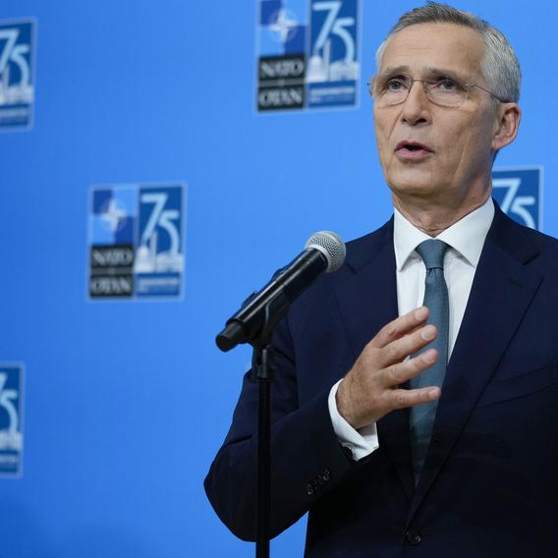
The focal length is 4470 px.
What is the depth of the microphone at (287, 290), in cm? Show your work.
Opposite edges: (338, 235), (223, 352)
Physical span parallel to the image plane ≈ 17.3 cm
Apparent span = √((338 - 223)² + (352 - 235)²) = 164 px
Depth = focal length · physical span / apparent span = 4470 · 17.3 / 164 = 471.5 cm
